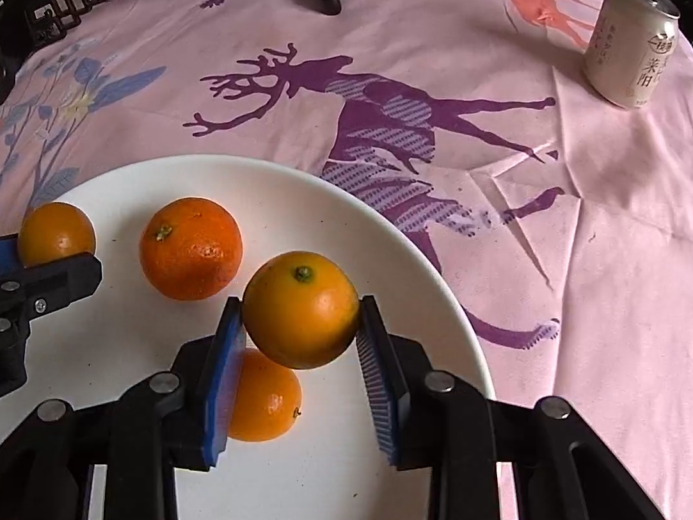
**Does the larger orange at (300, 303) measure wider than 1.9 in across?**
No.

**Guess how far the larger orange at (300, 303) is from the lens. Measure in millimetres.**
101 mm.

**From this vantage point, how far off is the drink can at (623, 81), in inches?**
8.0 in.

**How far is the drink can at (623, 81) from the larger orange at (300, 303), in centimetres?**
27.8 cm.

